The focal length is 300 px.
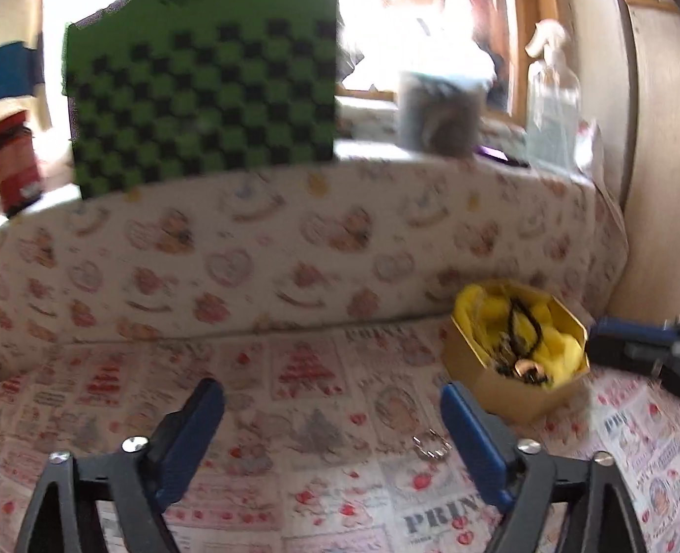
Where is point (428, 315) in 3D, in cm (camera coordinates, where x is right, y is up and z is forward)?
(8.7, -3.7, 28.5)

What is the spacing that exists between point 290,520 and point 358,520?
3.6cm

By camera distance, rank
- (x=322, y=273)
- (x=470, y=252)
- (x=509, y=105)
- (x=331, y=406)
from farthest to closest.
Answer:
(x=509, y=105) > (x=470, y=252) > (x=322, y=273) > (x=331, y=406)

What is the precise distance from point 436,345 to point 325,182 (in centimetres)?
15.7

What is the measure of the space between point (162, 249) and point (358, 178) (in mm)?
152

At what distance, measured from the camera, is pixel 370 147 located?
23.8cm

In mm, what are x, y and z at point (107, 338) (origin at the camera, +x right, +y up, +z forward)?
(-219, -54, 218)

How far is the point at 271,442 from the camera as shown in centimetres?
15.9

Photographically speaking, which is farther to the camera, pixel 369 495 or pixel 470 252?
pixel 470 252

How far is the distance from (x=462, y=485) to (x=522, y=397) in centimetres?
7.0

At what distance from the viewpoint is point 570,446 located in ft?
0.461

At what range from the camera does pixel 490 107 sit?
392 millimetres

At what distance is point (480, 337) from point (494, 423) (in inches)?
6.24

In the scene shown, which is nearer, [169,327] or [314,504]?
[314,504]

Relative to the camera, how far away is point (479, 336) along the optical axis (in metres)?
0.222

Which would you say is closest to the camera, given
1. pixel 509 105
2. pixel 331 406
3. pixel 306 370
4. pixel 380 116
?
pixel 331 406

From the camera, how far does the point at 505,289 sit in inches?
9.87

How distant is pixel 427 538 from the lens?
0.106 m

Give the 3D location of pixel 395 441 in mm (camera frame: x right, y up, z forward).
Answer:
(35, -99, 162)

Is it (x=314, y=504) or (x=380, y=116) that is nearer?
(x=314, y=504)

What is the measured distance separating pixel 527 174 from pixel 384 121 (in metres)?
0.156

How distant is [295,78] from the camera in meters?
0.140

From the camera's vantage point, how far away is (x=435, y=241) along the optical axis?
24.7 cm
